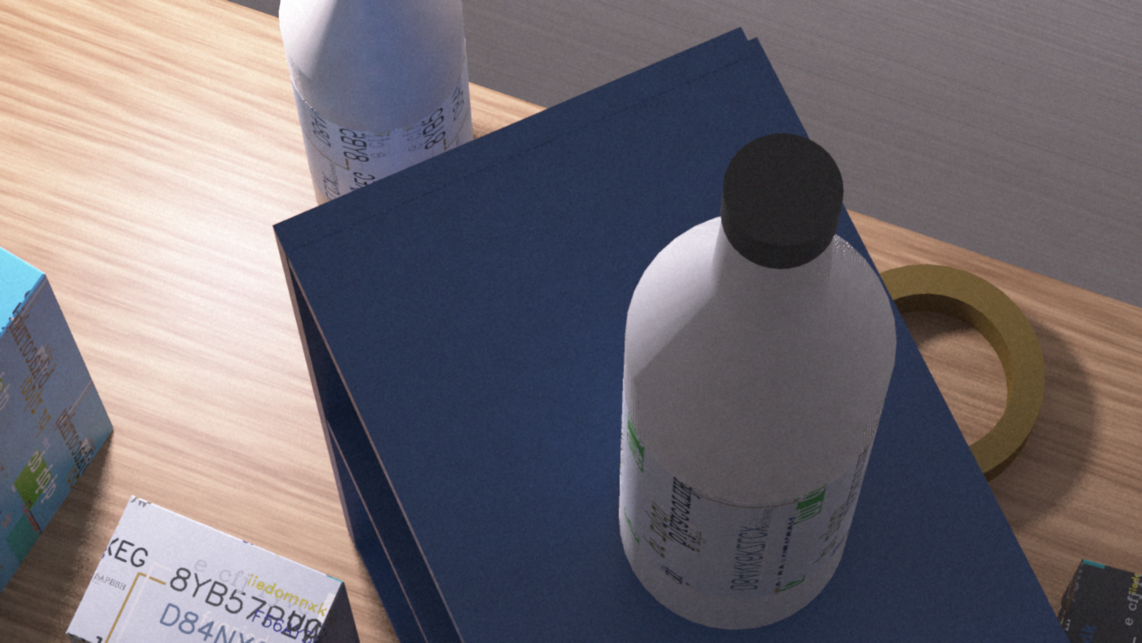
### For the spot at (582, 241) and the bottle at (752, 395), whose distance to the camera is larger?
I think the spot at (582, 241).

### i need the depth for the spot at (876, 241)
5.2 feet from the camera.

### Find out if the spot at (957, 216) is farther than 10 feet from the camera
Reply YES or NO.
NO

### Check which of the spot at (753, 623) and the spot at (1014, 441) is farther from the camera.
Farther: the spot at (1014, 441)

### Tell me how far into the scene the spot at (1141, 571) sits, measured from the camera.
That's 5.0 feet.

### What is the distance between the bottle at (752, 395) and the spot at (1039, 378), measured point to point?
Straight line: 2.1 feet.

